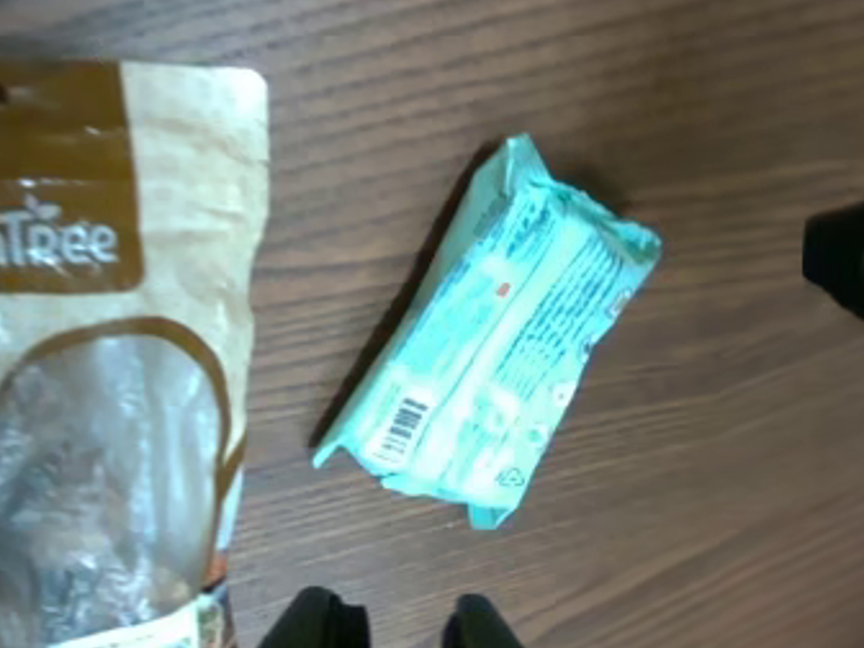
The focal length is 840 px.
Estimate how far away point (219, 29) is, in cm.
25.0
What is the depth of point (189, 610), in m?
0.267
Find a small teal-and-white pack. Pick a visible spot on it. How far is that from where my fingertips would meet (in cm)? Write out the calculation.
Where the fingertips would meet: at (386, 632), depth ~ 9.5 cm
Small teal-and-white pack: at (446, 425), depth ~ 29.0 cm
Forward = object depth - fingertip depth = 29.0 - 9.5 = 19.5 cm
Right of the fingertips ~ 1.9 cm
Down from the fingertips ~ -0.3 cm
Straight-line distance = sqrt(forward**2 + right**2 + down**2) = sqrt(19.5**2 + 1.9**2 + (-0.3)**2) = 19.6 cm
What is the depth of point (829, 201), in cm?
34.9
